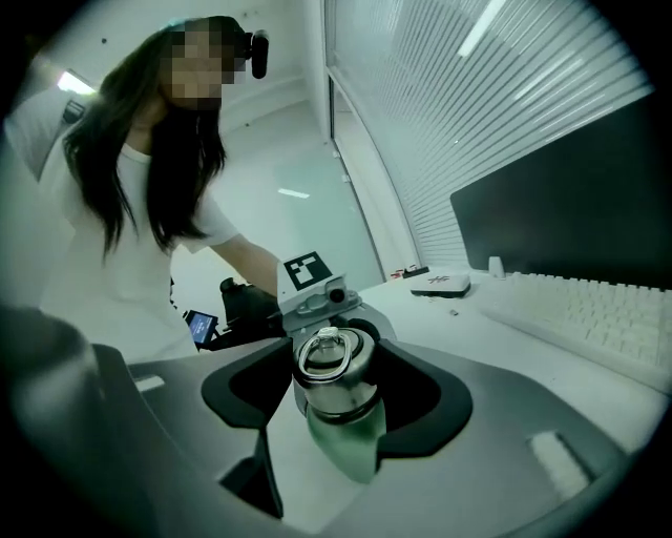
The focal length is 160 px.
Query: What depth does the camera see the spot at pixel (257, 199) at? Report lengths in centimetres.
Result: 173.2 cm
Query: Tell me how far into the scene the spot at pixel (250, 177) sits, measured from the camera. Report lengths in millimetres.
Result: 1722 mm
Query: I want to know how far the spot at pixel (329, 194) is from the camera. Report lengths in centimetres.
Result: 170.3 cm
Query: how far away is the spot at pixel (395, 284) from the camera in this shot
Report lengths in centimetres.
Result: 62.8 cm
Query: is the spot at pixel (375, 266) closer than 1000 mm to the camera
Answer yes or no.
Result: no
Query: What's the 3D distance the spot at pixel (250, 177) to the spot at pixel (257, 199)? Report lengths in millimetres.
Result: 343 mm
